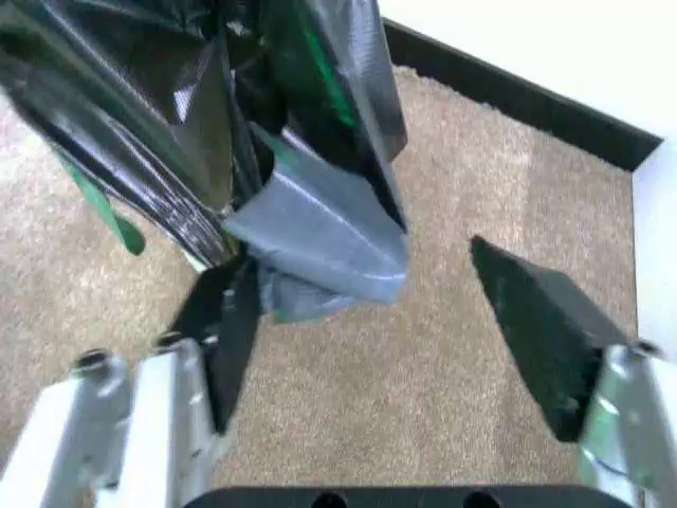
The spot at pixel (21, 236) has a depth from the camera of 408 millimeters.
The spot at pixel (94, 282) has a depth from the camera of 396 millimeters.
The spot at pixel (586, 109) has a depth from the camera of 519 millimeters.
